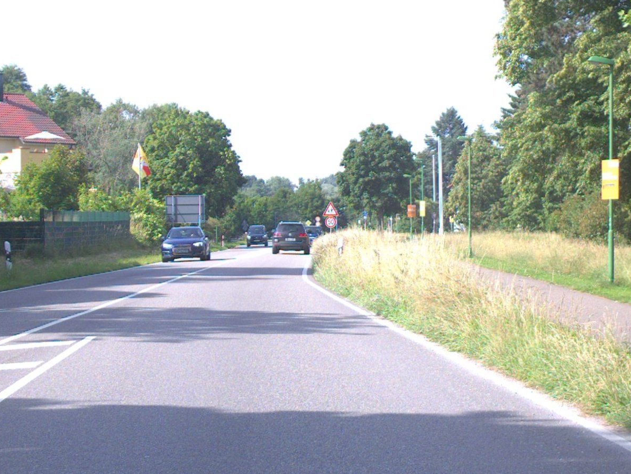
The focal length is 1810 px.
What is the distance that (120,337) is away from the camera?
22458 millimetres

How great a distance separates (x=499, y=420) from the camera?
1402 centimetres

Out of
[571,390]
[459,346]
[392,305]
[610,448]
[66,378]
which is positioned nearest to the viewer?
[610,448]

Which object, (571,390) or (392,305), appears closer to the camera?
(571,390)

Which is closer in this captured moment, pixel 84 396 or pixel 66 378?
pixel 84 396

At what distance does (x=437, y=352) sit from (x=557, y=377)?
14.4ft

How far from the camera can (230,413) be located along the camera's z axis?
46.5ft

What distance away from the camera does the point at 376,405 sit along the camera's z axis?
14959 mm

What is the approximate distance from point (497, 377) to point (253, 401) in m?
3.67

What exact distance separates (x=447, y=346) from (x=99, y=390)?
6.94 metres

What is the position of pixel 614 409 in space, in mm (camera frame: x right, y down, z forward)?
(2340, 1336, 14217)

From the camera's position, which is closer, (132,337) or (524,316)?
(524,316)

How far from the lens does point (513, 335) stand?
62.9 feet

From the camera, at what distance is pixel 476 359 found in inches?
786

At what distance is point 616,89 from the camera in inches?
2133

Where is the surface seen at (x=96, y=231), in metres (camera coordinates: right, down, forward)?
(-8.59, -0.23, 71.05)

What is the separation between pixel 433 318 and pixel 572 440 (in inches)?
477

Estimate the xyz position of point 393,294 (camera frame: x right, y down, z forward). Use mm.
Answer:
(1345, 978, 31356)

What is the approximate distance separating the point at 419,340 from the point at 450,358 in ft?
8.99

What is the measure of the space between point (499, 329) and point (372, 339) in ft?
12.3

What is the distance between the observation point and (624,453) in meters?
12.1

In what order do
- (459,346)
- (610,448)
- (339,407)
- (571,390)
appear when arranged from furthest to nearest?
(459,346) → (571,390) → (339,407) → (610,448)

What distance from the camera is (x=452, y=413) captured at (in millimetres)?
14416
